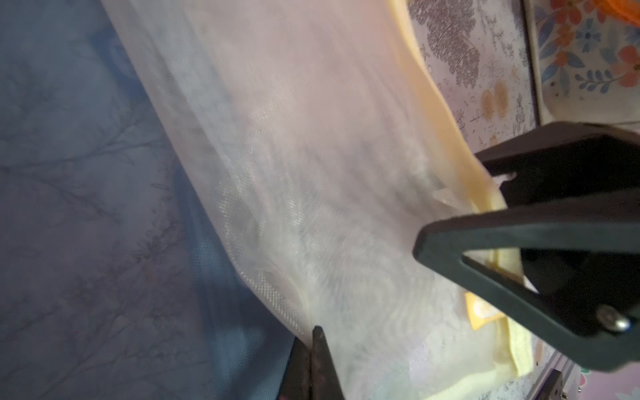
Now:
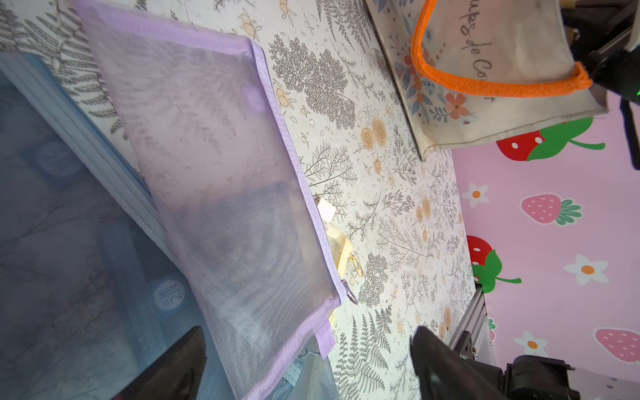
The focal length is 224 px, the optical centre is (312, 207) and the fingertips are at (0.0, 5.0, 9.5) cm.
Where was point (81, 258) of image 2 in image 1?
[154, 200]
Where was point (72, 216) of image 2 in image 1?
[147, 141]
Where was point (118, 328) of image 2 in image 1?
[190, 301]
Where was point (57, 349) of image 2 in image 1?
[119, 316]
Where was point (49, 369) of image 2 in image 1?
[108, 339]
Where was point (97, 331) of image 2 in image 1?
[166, 300]
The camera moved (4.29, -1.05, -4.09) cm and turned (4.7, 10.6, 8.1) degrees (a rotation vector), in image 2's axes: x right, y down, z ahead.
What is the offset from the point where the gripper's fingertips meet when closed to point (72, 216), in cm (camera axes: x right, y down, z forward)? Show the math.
Same point in image 1: (147, 141)
Lens distortion: small, but non-square pixels can throw off triangulation
Depth ≈ 10.8 cm
Right of the camera = (x - centre x) * depth / focal length = (72 - 312) * 10.8 / 224 = -11.6 cm
Down from the camera = (y - centre y) * depth / focal length = (216 - 207) * 10.8 / 224 = 0.4 cm
Offset = (right, down, depth) - fingertips = (-11.6, 0.4, 10.8) - (0.0, 5.0, 9.5) = (-11.6, -4.6, 1.3) cm
If I closed now, would that point be between the fingertips? no
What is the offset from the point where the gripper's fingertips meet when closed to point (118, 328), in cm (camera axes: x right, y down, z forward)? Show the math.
Same point in image 1: (190, 301)
Lens distortion: small, but non-square pixels can throw off triangulation
Depth ≈ 11.2 cm
Right of the camera ≈ -9.7 cm
Down from the camera ≈ 5.7 cm
Offset = (right, down, depth) - fingertips = (-9.7, 5.7, 11.2) - (0.0, 5.0, 9.5) = (-9.7, 0.7, 1.7) cm
If I closed now, would that point be between the fingertips? no
